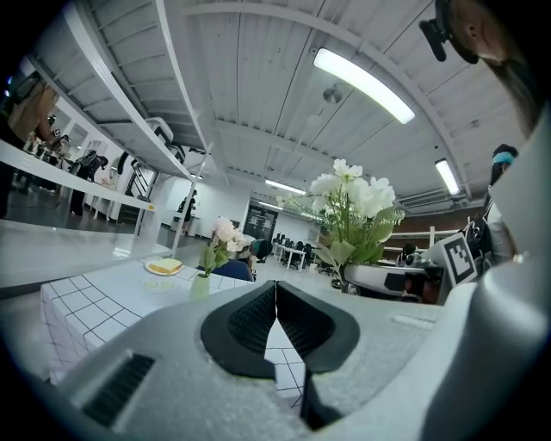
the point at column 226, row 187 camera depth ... 4.55 m
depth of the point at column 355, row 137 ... 1.78 m
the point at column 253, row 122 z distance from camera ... 2.05 m
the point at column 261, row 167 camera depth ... 3.61 m
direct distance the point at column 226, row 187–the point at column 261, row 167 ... 1.70 m
